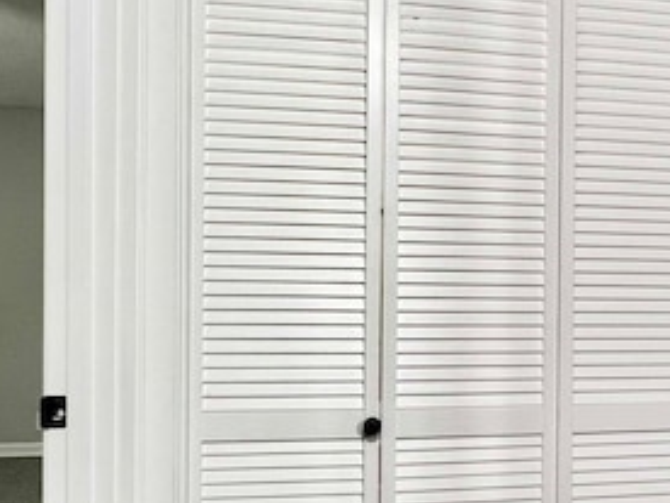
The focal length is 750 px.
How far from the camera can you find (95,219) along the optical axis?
141cm

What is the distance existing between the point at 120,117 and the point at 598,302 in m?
1.00

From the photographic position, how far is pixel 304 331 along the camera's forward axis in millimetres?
1507

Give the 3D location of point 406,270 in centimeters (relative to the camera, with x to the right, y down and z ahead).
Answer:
(15, 4, 152)

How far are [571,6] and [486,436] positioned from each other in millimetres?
924

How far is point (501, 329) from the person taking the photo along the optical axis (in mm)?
1526

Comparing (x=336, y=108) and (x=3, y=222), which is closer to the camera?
(x=336, y=108)

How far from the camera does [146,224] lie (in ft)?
4.74

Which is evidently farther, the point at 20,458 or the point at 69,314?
the point at 20,458

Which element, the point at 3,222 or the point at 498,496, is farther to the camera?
the point at 3,222

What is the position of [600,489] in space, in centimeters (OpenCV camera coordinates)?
(57, 51, 152)

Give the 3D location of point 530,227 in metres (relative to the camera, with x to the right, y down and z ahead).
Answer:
(0.41, -0.05, 1.54)

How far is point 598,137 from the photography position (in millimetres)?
1566

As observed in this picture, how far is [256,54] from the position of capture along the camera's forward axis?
153 centimetres

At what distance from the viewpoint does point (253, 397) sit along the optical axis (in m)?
1.50

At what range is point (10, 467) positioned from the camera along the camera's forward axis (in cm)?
515

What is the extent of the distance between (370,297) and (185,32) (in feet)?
2.00

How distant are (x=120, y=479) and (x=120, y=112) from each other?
0.66 metres

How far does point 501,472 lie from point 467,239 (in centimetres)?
49

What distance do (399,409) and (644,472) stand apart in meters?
0.56

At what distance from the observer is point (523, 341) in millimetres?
1528
